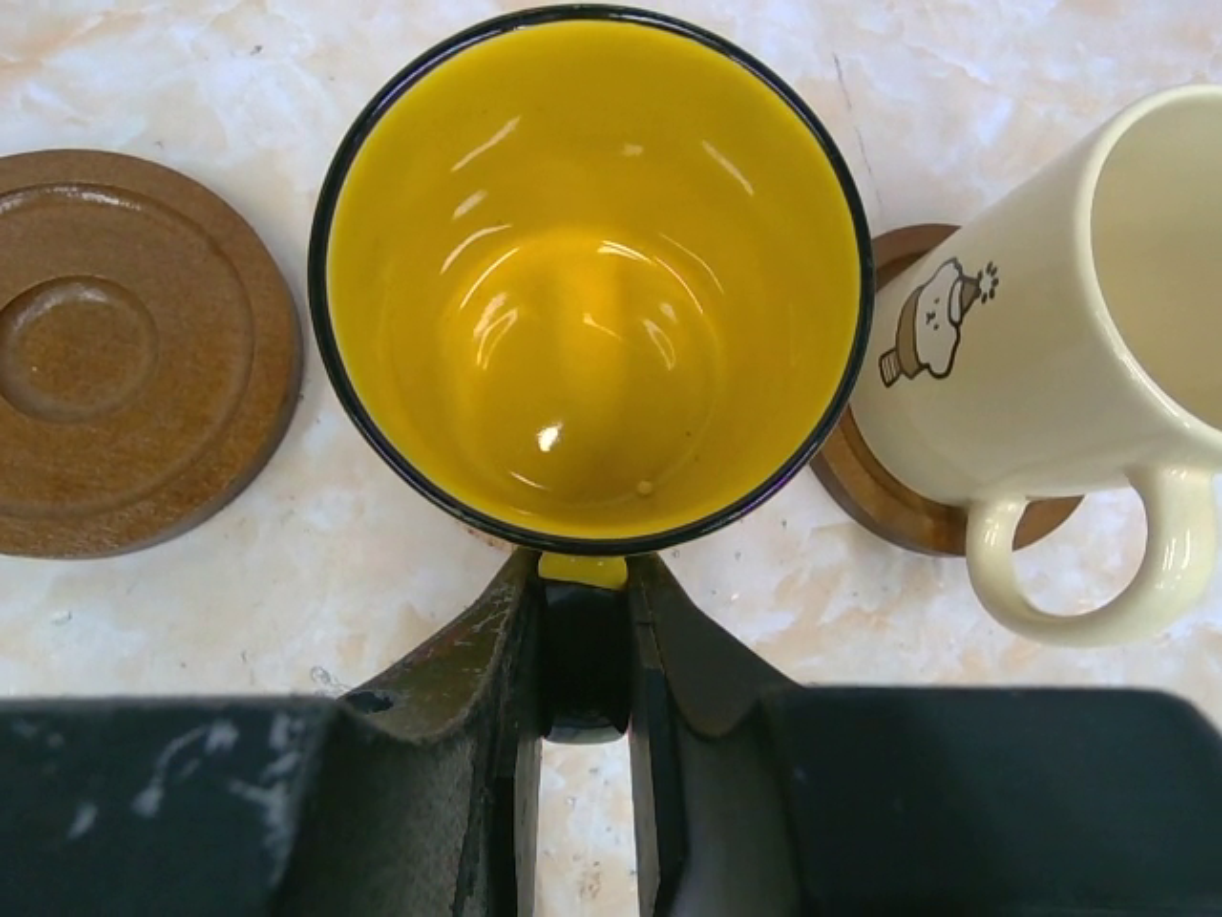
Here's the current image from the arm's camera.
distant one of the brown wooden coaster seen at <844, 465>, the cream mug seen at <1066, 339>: the brown wooden coaster
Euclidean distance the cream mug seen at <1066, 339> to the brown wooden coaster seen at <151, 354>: 218 mm
